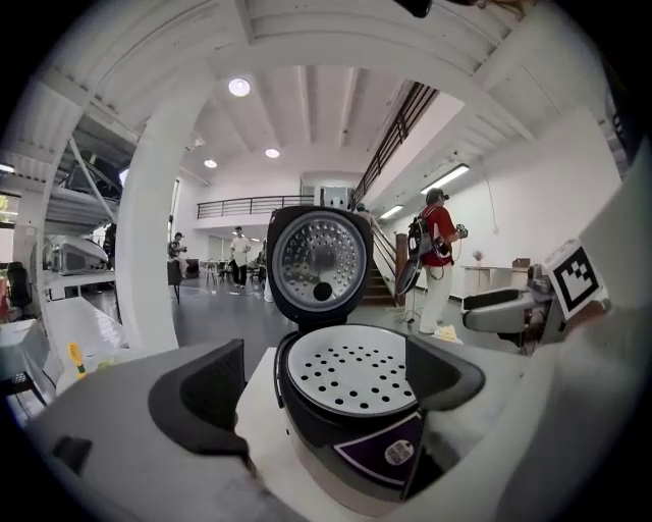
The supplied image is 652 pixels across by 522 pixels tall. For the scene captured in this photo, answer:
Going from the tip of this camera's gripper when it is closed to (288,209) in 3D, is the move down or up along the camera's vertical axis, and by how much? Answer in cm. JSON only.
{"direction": "up", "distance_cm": 15.6}

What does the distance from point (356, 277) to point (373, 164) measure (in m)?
4.600

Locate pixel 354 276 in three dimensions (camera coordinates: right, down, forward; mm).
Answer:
(70, 39, 391)

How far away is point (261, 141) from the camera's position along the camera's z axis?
16.285 feet

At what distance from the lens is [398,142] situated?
236.9 centimetres

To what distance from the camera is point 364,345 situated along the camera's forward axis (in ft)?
0.972

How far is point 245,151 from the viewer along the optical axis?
17.046 ft

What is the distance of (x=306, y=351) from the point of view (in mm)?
262

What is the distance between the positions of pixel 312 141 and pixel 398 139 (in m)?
4.711

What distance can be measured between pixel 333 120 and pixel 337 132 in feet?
1.988

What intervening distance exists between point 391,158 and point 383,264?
2.274 m

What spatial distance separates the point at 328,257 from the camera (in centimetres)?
35.6

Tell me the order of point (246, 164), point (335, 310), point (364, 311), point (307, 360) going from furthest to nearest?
1. point (246, 164)
2. point (364, 311)
3. point (335, 310)
4. point (307, 360)

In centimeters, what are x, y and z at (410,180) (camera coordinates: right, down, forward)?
(167.7, -163.4, 265.7)

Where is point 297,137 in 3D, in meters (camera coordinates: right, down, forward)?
(-1.185, -5.147, 5.230)

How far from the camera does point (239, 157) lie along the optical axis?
17.929ft

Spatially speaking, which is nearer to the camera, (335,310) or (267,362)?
(335,310)

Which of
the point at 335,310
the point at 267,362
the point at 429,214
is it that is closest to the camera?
the point at 335,310

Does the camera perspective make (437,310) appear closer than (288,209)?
No

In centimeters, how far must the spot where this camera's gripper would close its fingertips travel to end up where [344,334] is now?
23.6

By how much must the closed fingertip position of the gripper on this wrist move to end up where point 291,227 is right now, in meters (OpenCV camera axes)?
(-0.078, -0.122, 0.190)

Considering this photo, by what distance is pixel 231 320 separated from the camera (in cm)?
202.3

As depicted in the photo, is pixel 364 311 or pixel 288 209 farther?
pixel 364 311

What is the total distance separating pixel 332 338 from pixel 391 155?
11.950ft

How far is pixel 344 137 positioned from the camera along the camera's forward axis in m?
5.278

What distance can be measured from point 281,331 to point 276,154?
20.880ft

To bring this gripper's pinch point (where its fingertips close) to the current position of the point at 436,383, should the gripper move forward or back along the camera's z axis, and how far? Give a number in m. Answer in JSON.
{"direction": "back", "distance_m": 0.045}
